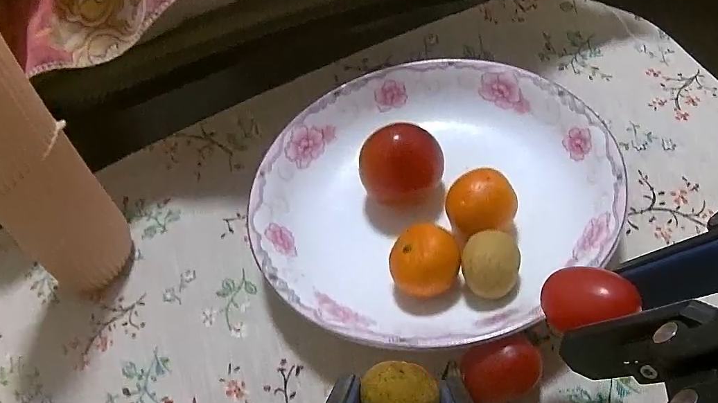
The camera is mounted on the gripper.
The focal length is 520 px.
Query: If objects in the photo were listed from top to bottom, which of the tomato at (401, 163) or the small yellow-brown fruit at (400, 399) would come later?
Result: the small yellow-brown fruit
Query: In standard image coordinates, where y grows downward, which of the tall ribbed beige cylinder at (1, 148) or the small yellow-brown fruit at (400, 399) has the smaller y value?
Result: the tall ribbed beige cylinder
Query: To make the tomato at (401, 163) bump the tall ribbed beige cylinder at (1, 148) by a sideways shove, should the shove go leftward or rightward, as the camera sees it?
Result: leftward
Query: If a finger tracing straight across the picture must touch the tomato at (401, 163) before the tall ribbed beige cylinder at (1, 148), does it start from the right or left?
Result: right
